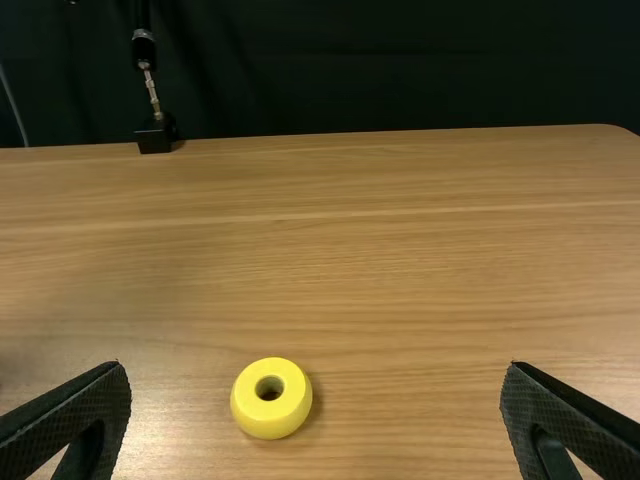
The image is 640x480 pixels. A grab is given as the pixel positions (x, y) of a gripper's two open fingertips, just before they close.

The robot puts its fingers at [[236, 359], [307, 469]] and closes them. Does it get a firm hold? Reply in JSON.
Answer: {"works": true}

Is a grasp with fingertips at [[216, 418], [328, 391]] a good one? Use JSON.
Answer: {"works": true}

